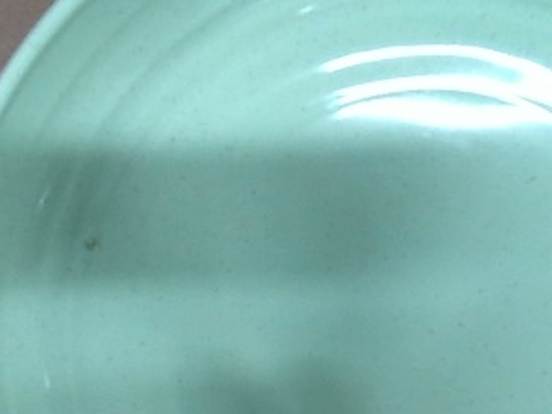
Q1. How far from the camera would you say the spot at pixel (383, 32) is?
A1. Maybe 0.14 meters.

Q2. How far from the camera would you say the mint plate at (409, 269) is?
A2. Maybe 0.15 meters.

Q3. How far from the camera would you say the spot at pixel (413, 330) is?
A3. Maybe 0.15 meters.

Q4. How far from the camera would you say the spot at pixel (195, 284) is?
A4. Maybe 0.16 meters.

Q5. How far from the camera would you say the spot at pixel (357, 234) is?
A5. Maybe 0.15 meters.

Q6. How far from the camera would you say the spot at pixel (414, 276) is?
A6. Maybe 0.15 meters.

